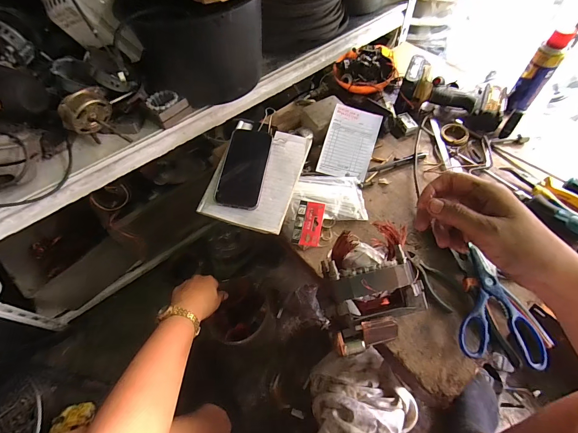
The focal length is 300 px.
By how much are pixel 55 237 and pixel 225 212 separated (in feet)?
2.055

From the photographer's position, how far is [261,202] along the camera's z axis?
53.6 centimetres

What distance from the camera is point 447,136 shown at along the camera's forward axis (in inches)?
24.81

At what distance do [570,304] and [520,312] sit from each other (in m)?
0.242

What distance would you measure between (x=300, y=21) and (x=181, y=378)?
0.687m

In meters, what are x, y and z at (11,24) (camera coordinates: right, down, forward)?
(-0.479, -0.334, 0.520)

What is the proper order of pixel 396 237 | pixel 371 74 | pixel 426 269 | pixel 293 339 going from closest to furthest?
pixel 396 237, pixel 426 269, pixel 371 74, pixel 293 339

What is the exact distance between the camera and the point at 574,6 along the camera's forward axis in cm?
80.4

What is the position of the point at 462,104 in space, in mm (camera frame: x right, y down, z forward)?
(369, -239, 634)

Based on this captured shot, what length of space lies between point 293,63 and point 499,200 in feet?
1.813

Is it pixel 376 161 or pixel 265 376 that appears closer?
pixel 376 161

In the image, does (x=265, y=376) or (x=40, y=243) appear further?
(x=40, y=243)

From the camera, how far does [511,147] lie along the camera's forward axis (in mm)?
623

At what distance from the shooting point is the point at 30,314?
2.289ft

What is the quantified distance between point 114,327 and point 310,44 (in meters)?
0.881

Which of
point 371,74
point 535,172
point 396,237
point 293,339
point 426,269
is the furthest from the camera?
point 293,339

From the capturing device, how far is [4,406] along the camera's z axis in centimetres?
62.0

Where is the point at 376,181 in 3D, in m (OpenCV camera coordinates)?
(0.174, -0.070, 0.597)

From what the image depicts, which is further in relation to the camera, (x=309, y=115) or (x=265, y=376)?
(x=265, y=376)

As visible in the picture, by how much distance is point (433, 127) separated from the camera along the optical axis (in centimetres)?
64.9

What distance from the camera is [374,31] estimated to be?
74.5 centimetres

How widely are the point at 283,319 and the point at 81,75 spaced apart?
69.8 cm

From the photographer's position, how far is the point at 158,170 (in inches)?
28.19
